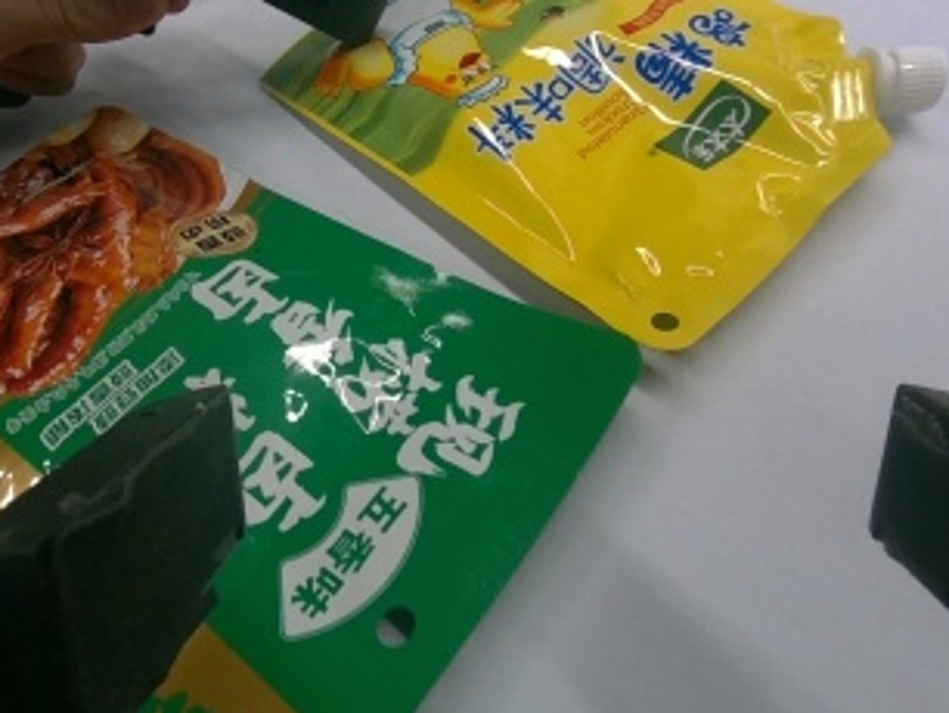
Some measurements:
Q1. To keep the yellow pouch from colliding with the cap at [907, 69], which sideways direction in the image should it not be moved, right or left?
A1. right

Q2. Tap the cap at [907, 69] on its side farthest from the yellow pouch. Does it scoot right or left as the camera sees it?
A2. left

